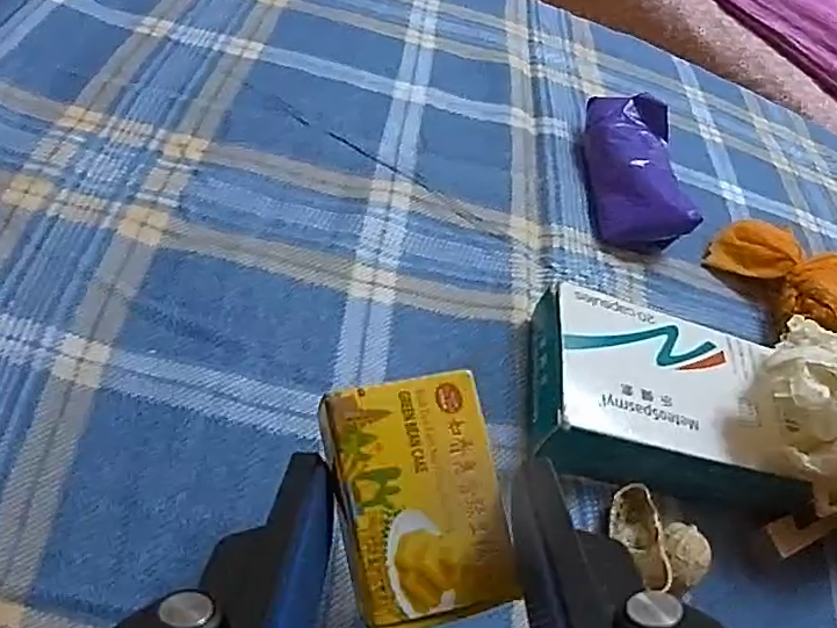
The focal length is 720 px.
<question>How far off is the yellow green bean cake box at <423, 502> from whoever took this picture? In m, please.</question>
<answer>0.113</answer>
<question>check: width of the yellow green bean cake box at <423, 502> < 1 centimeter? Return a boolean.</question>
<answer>false</answer>
